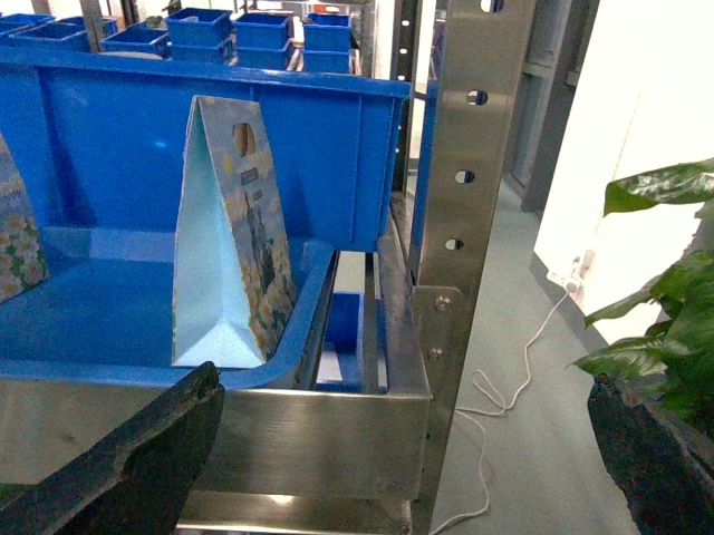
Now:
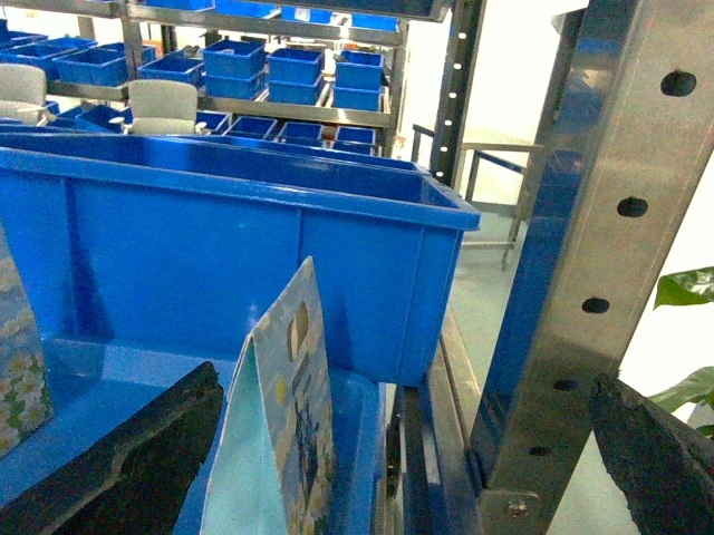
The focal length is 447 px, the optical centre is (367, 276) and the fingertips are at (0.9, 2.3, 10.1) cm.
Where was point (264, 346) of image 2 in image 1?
[209, 115]
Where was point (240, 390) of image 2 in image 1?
[193, 149]
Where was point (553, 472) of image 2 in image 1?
[468, 263]
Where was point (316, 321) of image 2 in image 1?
[264, 152]
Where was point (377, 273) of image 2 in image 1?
[326, 144]
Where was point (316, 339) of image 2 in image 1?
[265, 168]
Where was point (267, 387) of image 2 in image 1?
[213, 145]
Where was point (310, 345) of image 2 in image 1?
[259, 166]
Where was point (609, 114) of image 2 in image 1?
out of view
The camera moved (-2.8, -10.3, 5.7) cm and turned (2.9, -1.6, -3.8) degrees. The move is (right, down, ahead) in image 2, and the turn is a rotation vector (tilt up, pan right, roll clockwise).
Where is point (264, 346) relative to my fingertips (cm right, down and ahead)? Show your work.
Match in image 1: (209, 115)
Lens distortion: small
With the camera's turn undone = (209, 115) rotated by (-2.9, 1.6, 3.8) degrees = (235, 132)
Parallax in y = 132 - 346 = -214 px
Pixels from centre = 132 - 276 = -144 px
Depth = (focal length * move down - pixels from centre * move ahead) / parallax = (447 * (-10.3) - (-144) * 5.7) / (-214) = (-4604.1 - (-820.8)) / (-214) = -3783.3 / (-214) = 17.7 cm
Right of the camera = (x - centre x) * depth / focal length = (264 - 367) * 17.7 / 447 = -4.1 cm
Down from the camera = (y - centre y) * depth / focal length = (346 - 276) * 17.7 / 447 = 2.8 cm
From the fingertips = (right, down, depth) - fingertips = (-4.1, 2.8, 17.7) - (0.9, 2.3, 10.1) = (-5.0, 0.5, 7.6) cm
Between the fingers? no
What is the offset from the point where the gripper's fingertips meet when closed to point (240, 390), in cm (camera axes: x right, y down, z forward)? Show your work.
Match in image 1: (193, 149)
Lens distortion: small
With the camera's turn undone = (193, 149) rotated by (-2.9, 1.6, 3.8) degrees = (217, 164)
Parallax in y = 164 - 390 = -226 px
Pixels from centre = 164 - 276 = -112 px
Depth = (focal length * move down - pixels from centre * move ahead) / parallax = (447 * (-10.3) - (-112) * 5.7) / (-226) = (-4604.1 - (-638.4)) / (-226) = -3965.7 / (-226) = 17.5 cm
Right of the camera = (x - centre x) * depth / focal length = (240 - 367) * 17.5 / 447 = -5.0 cm
Down from the camera = (y - centre y) * depth / focal length = (390 - 276) * 17.5 / 447 = 4.5 cm
From the fingertips = (right, down, depth) - fingertips = (-5.0, 4.5, 17.5) - (0.9, 2.3, 10.1) = (-5.9, 2.2, 7.4) cm
Between the fingers? no
